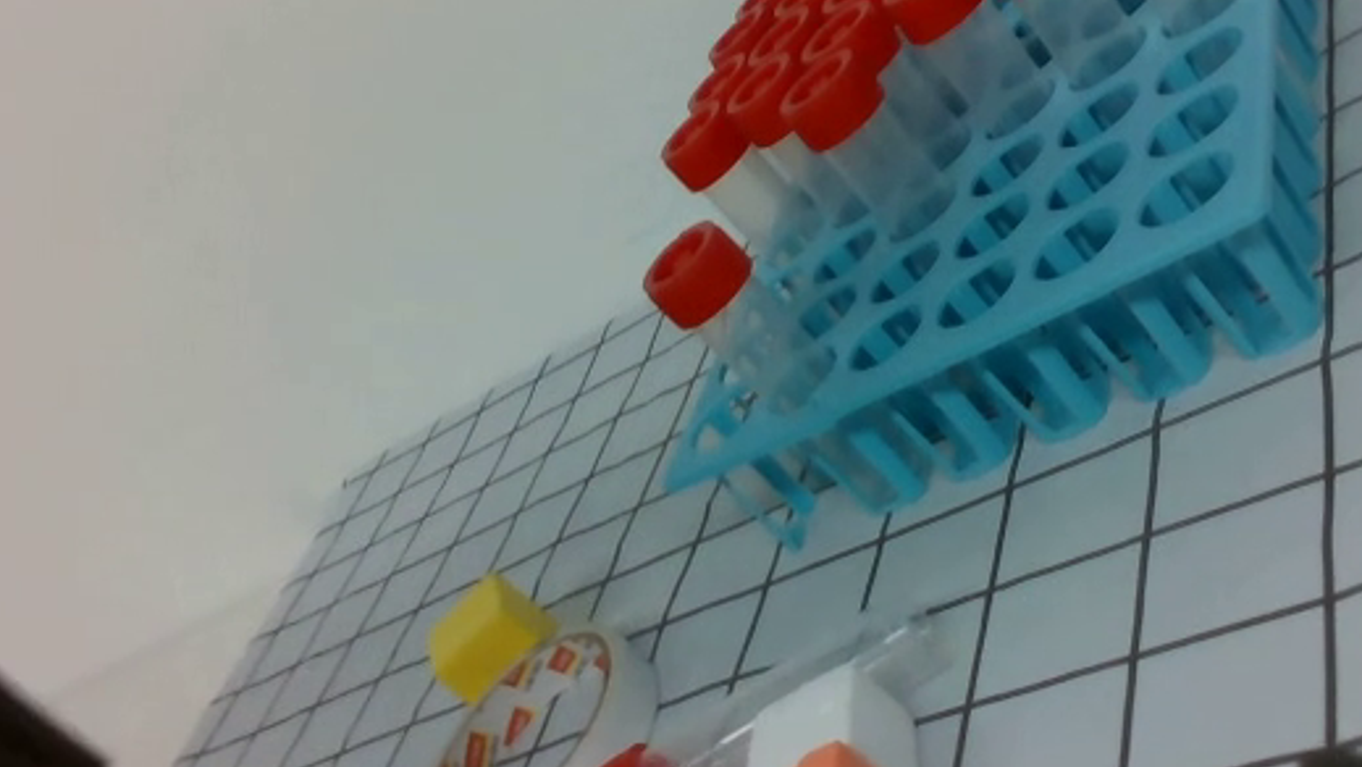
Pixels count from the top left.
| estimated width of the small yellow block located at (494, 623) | 4.1 cm |
